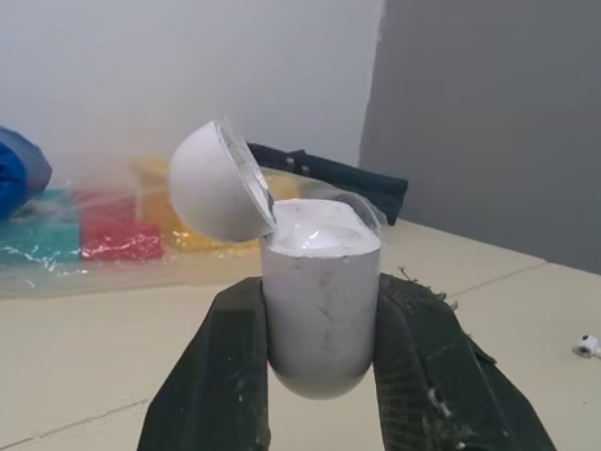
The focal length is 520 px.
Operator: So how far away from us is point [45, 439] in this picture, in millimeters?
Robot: Close to 203 mm.
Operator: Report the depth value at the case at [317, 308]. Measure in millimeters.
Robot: Somewhere near 80 mm.
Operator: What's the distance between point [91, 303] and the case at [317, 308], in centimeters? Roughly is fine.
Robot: Best guess: 30 cm.
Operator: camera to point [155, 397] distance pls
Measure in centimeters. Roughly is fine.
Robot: I'd estimate 6 cm.
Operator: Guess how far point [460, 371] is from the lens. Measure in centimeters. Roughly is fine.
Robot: About 7 cm from the camera.
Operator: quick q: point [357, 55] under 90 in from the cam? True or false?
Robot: True.
